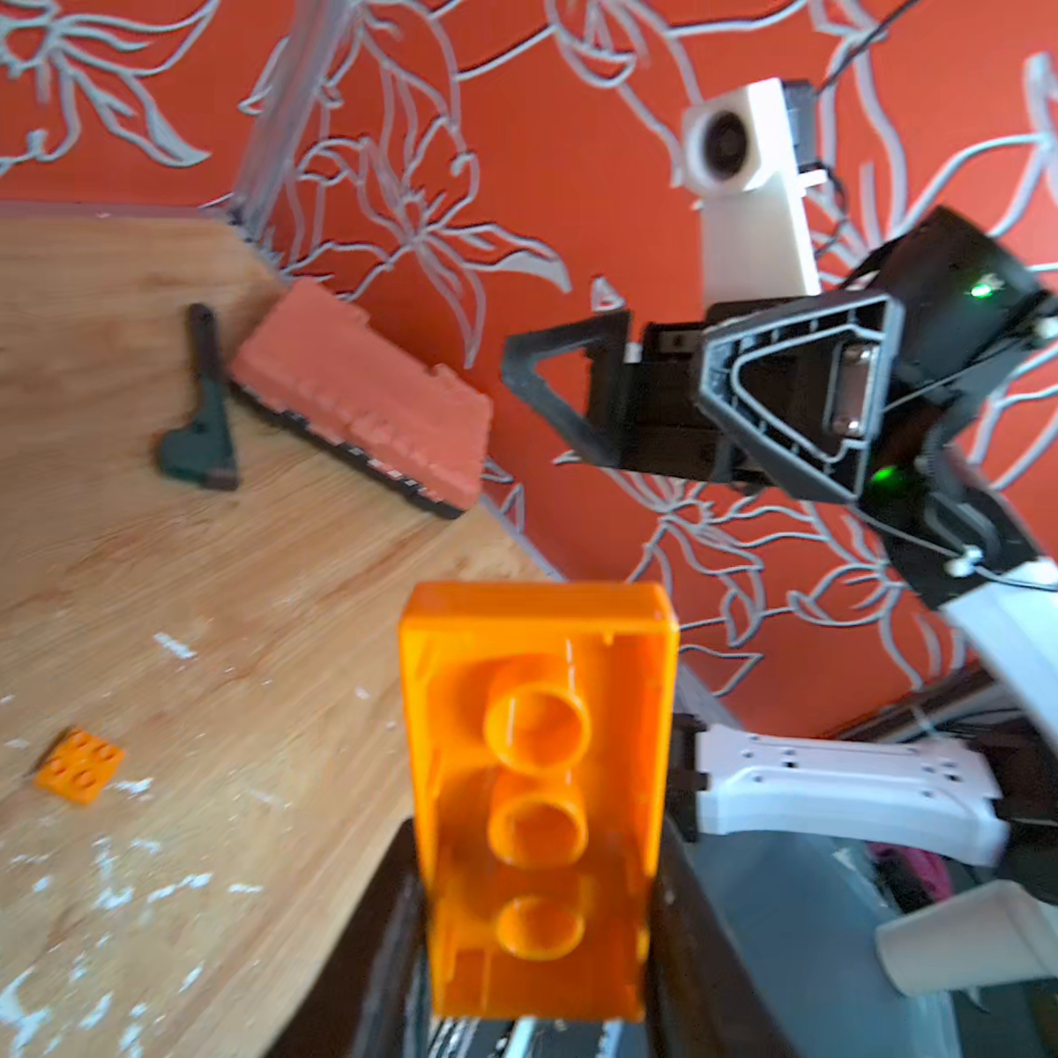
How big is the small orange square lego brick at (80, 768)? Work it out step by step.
Physical size ~ 3.5 cm
Edge pixels: (50, 751), (107, 783)
Size in the image = sqrt((107 - 50)**2 + (783 - 751)**2) = 65 px
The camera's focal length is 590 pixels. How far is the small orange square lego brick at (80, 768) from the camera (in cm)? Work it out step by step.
Depth = focal length * physical size / size in the image = 590 * 3.5 / 65 = 31.8 cm
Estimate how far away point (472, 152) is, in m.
0.695
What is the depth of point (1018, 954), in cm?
62.0
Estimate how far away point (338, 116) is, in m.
0.743
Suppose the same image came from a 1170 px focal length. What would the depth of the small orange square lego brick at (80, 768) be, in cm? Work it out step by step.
Depth = focal length * physical size / size in the image = 1170 * 3.5 / 65 = 63.0 cm
